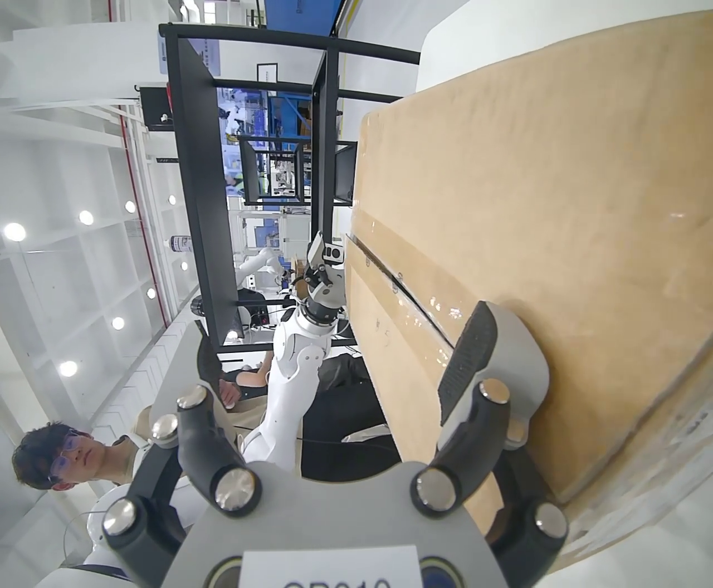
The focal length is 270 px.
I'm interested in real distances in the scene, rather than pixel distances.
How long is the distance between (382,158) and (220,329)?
70.7 centimetres

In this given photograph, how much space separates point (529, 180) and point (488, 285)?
4.3cm

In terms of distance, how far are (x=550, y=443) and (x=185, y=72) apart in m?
0.788

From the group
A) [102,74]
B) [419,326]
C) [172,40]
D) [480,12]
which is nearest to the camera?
[419,326]

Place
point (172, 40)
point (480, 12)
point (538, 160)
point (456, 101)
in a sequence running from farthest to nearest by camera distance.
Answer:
1. point (172, 40)
2. point (480, 12)
3. point (456, 101)
4. point (538, 160)

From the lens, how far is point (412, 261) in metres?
0.177

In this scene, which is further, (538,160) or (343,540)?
(538,160)

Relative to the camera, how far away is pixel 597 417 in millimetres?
77

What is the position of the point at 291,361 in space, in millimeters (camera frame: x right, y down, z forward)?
(-99, 128, 476)

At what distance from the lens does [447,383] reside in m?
0.091

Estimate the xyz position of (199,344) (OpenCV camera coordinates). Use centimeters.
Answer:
(-5.3, 2.0, 9.6)

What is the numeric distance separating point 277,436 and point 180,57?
2.513 feet

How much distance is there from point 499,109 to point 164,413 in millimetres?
155

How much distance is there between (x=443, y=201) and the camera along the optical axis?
14.1 centimetres

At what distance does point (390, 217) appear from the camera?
20.6 cm

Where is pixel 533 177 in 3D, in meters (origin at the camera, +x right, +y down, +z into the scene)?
(0.064, -0.038, 0.090)

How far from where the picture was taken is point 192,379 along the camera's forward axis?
85 mm

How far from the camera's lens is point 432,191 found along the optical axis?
15.0 cm

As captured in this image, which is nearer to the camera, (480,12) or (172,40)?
(480,12)

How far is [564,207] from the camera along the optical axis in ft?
0.272

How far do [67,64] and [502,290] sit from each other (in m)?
4.126

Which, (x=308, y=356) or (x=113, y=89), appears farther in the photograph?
(x=113, y=89)

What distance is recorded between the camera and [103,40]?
2223 mm
